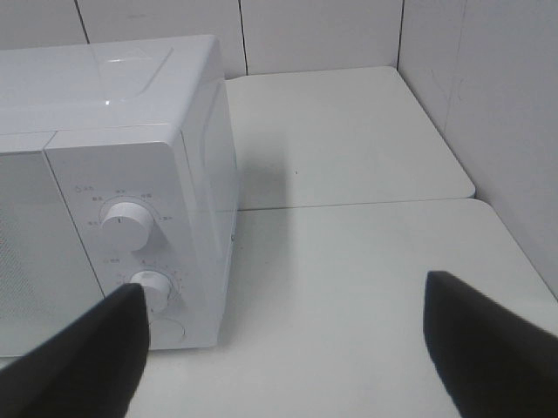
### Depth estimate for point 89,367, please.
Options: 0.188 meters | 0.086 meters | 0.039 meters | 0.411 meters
0.086 meters

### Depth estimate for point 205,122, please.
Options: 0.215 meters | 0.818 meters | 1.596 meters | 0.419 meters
0.419 meters

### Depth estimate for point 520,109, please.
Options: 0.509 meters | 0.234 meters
0.509 meters

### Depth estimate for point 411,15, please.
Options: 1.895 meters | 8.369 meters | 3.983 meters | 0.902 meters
0.902 meters

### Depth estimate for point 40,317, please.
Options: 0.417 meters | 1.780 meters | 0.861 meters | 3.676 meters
0.417 meters

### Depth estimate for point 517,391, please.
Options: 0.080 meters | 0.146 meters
0.080 meters

